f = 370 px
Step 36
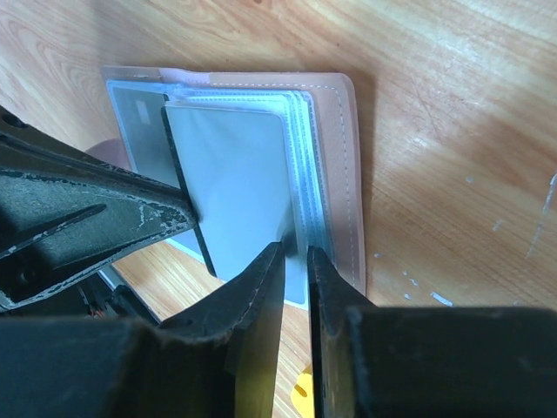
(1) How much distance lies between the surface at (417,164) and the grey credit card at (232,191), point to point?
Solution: around 7.5 cm
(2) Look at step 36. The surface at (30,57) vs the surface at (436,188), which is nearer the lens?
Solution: the surface at (436,188)
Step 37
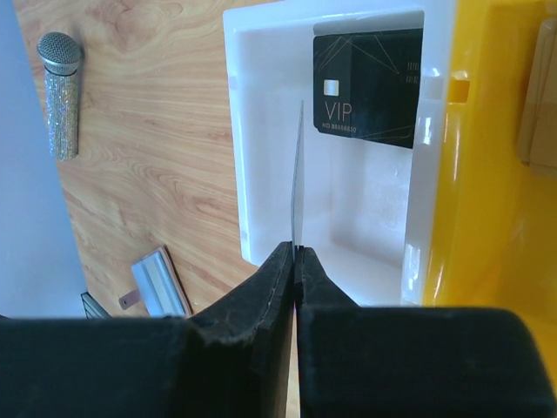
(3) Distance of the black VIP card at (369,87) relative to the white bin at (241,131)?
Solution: around 7.3 cm
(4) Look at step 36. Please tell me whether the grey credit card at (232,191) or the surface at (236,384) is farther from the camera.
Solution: the grey credit card at (232,191)
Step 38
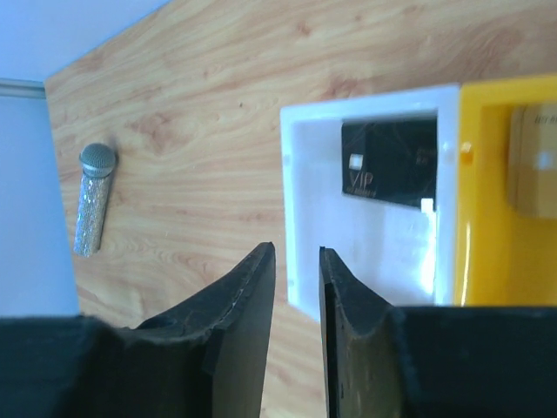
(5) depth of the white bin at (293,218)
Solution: around 26.1 cm
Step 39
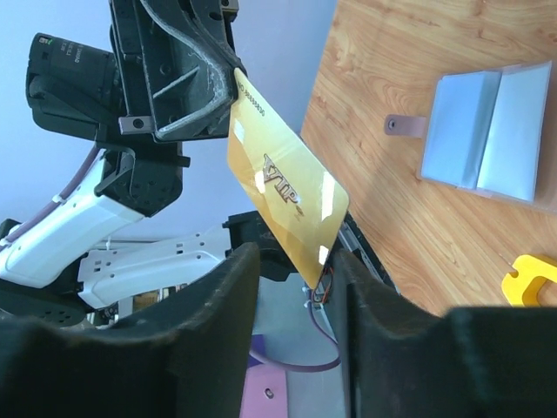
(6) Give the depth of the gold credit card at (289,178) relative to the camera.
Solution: around 14.4 cm
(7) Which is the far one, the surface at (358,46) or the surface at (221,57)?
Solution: the surface at (358,46)
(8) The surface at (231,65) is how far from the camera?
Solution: around 16.7 cm
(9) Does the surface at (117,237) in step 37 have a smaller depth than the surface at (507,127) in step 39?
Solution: nope
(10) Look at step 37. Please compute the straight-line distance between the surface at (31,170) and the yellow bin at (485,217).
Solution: around 93.1 cm
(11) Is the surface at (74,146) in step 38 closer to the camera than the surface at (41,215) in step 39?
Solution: nope
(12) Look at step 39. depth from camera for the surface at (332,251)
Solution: around 13.4 cm
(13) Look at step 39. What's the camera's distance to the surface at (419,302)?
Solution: around 36.7 cm
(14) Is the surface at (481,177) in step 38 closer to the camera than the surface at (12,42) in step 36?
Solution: yep
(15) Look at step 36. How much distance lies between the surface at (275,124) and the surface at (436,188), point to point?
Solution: around 5.6 cm
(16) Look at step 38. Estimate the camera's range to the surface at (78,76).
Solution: around 68.7 cm
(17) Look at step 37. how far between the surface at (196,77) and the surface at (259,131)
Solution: around 18.4 cm
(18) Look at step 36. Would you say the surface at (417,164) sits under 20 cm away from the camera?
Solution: yep
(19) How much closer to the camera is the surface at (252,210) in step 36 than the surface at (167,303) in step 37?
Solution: 39.8 cm
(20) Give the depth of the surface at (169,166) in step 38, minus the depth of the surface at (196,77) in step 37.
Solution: 15.7 cm
